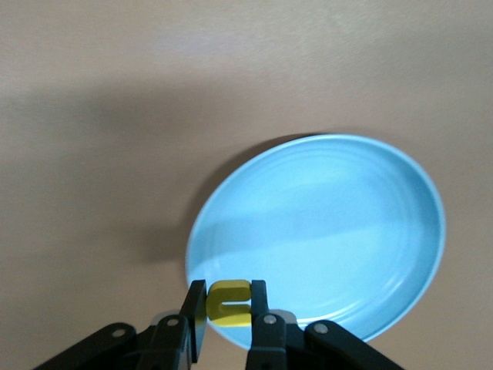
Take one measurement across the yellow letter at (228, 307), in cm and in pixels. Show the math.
True size ≈ 2.2 cm
Endpoints: (228, 280), (228, 326)
Apparent size = 326 − 280 = 46 px
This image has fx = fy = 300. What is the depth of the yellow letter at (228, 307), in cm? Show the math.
Distance from the camera = focal length × true size / apparent size = 300 × 2.2 / 46 = 14.3 cm
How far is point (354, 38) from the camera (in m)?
0.193
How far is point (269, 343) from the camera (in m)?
0.099
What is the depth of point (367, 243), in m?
0.246
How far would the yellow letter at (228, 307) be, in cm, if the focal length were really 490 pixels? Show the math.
Distance from the camera = focal length × true size / apparent size = 490 × 2.2 / 46 = 23.4 cm
